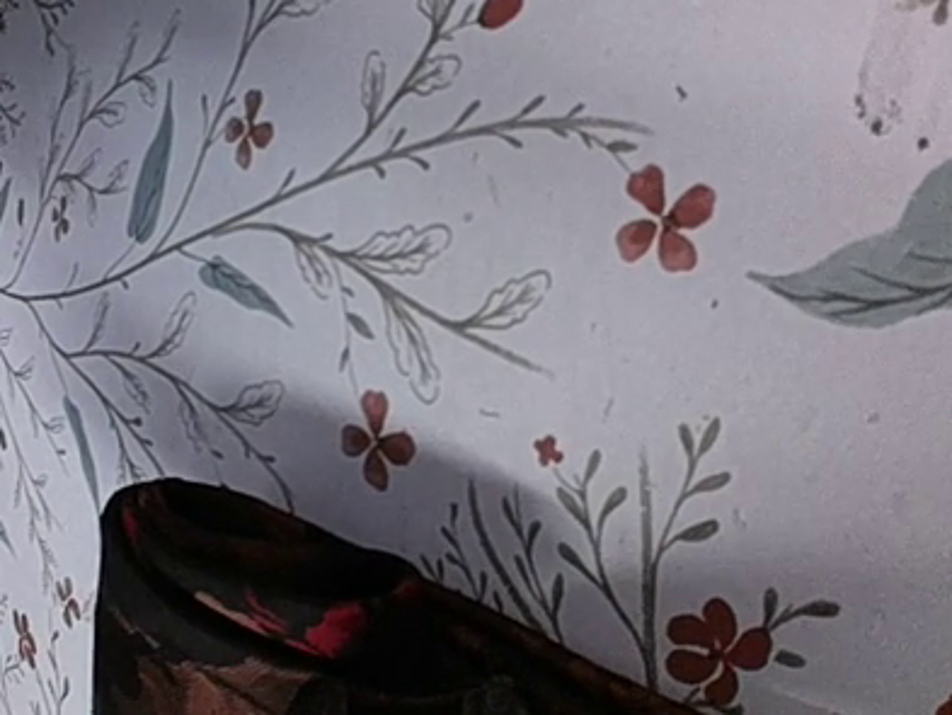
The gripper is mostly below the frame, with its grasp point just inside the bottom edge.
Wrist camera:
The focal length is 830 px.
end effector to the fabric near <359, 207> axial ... 2.2 in.
